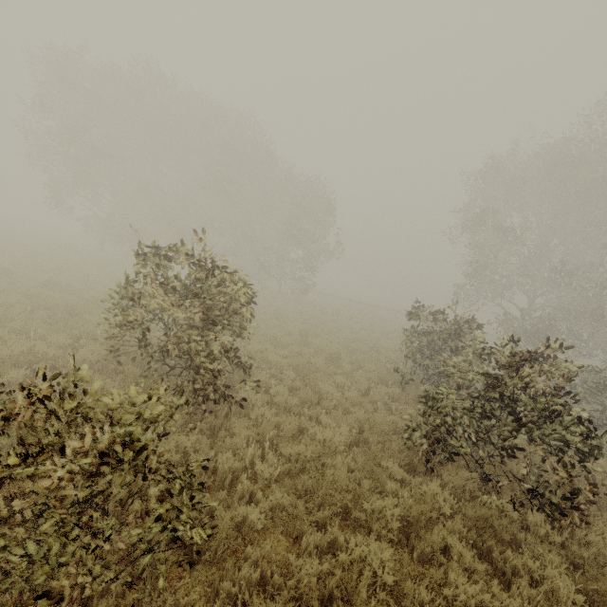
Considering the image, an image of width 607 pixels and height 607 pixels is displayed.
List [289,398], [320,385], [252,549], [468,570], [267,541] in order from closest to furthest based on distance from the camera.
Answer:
[252,549] < [267,541] < [468,570] < [289,398] < [320,385]

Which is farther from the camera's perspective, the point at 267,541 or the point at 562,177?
the point at 562,177

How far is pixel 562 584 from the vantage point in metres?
3.88

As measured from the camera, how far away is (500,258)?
2848 centimetres

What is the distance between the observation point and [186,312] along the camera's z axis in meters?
5.62

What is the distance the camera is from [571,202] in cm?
2025

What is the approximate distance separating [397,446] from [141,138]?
32.8 m

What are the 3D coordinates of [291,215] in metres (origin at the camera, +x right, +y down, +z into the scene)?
(-1.05, -7.75, 26.80)

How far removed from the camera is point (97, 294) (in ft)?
43.3

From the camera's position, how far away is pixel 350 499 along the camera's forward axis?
16.1ft

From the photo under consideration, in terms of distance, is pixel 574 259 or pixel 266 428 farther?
pixel 574 259

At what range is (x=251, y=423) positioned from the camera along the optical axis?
641 cm

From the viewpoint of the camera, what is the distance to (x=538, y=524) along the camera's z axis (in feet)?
16.7

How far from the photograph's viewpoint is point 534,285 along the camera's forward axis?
21266mm

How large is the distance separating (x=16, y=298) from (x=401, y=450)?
1283cm

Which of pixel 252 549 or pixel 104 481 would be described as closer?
pixel 104 481

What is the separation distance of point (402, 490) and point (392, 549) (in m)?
1.47

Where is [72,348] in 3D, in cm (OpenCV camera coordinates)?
(-647, 126, 851)

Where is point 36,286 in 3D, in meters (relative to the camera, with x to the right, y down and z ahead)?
(-10.17, -0.63, 11.56)

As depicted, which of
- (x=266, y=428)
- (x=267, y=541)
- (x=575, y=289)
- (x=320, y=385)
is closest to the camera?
(x=267, y=541)

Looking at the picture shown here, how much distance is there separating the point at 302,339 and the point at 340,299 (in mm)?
28420

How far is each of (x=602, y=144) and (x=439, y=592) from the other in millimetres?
26303
